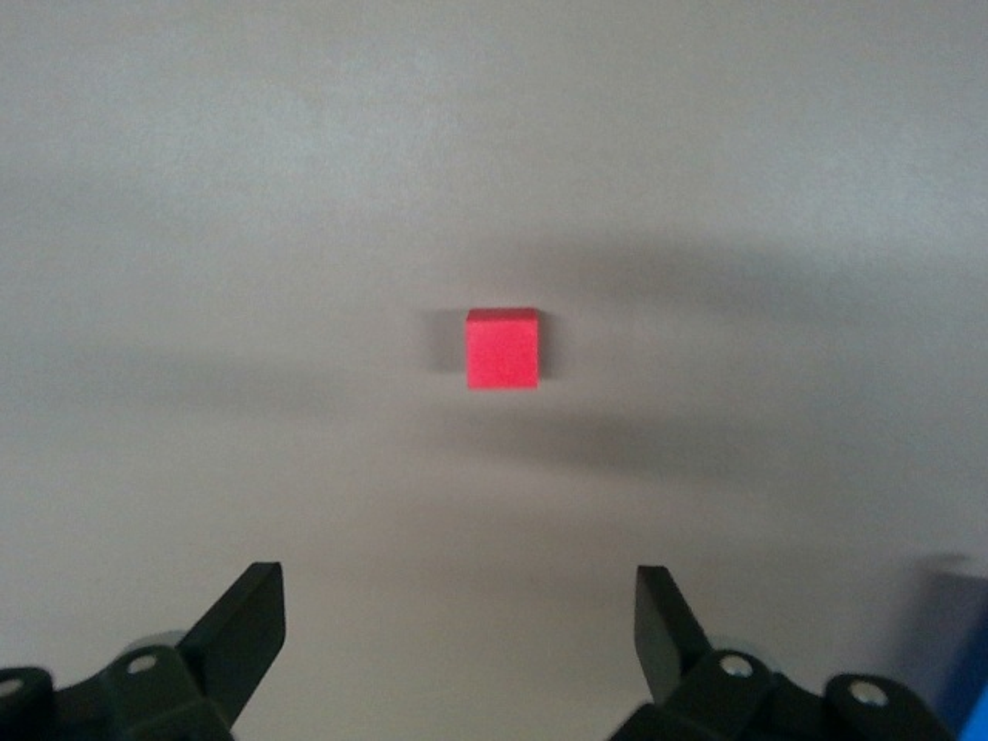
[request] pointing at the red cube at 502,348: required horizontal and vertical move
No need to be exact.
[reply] right 0.01 meters / up 0.07 meters
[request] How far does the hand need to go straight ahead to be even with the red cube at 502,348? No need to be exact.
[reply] 0.12 meters
